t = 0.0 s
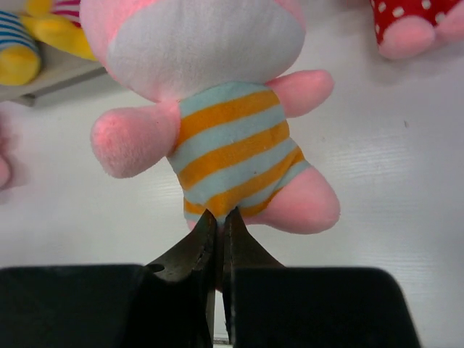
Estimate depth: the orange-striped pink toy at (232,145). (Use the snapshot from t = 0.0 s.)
Around 13.0 centimetres.
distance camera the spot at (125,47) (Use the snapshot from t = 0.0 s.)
Around 11.6 centimetres.
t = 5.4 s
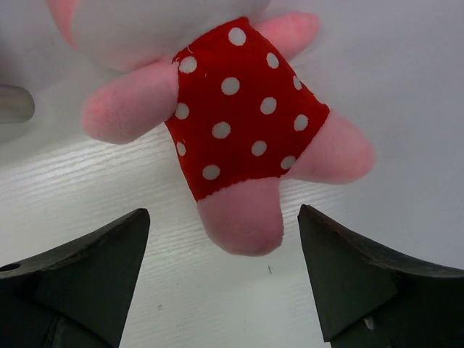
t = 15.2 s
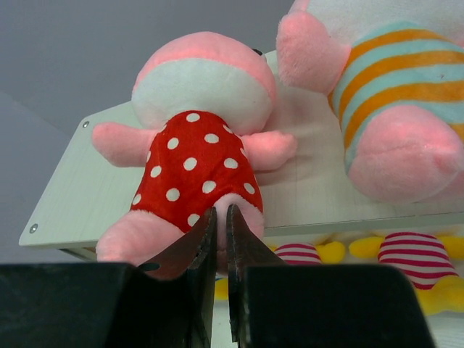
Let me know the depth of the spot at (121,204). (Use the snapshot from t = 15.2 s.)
Around 27.4 centimetres.
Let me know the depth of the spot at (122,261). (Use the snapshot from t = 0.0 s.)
Around 42.8 centimetres.
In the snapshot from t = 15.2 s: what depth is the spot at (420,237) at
Around 33.6 centimetres.
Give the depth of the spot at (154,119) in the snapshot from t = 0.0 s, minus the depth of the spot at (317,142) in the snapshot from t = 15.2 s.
-9.2 centimetres.
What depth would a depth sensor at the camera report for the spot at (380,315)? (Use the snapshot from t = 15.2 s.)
Around 3.0 centimetres.
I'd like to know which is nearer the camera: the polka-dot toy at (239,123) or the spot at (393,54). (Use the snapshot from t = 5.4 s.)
The polka-dot toy at (239,123).
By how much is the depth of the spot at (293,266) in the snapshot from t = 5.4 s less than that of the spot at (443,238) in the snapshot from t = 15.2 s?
11.4 centimetres.
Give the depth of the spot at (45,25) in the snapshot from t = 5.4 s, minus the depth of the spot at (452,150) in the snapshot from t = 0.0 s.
-12.8 centimetres.
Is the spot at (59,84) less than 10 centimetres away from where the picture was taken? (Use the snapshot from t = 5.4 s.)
No.
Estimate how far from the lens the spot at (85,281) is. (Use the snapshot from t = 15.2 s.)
Around 3.3 centimetres.
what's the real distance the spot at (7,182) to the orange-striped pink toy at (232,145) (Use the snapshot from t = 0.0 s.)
Around 56.6 centimetres.
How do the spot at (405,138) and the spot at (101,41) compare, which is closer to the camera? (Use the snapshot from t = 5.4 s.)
The spot at (101,41).
